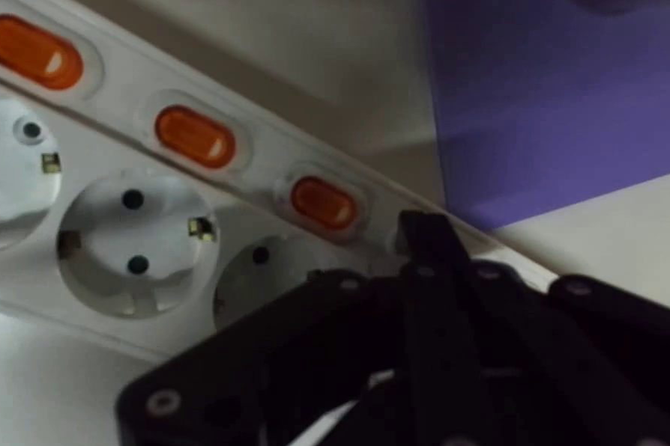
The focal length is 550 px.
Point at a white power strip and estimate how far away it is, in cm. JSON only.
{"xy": [49, 147], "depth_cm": 13.3}
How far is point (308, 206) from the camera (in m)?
0.157
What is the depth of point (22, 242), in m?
0.125
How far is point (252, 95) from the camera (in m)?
0.186
